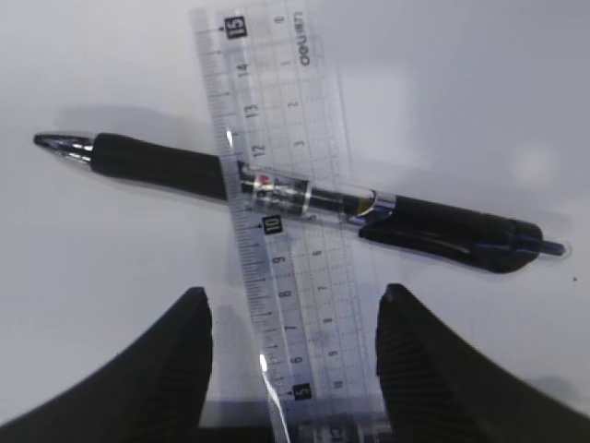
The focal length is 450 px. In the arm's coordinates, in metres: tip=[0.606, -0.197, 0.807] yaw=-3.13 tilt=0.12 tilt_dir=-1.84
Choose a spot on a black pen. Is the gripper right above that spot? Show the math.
Black pen: at (166, 165)
Where the gripper would land: (290, 280)
Offset right in the picture ≈ -0.033 m
Offset up in the picture ≈ 0.034 m
Picture right, in the arm's axes = (cos(yaw), sin(yaw)) = (cos(-3.13), sin(-3.13)) = (-1.000, -0.012)
Picture up, in the arm's axes = (-sin(yaw), cos(yaw)) = (0.012, -1.000)
Move = offset right · picture right + offset up · picture up = -0.033 · (-1.000, -0.012) + 0.034 · (0.012, -1.000) = (0.033, -0.034) m
Target = tip + move = (0.606, -0.197) + (0.033, -0.034) = (0.639, -0.231) m
Distance to move = √(0.033² + (-0.034)²) = 0.047 m
Lined up (within 0.02 m)? 0.047 ≥ 0.02, so no
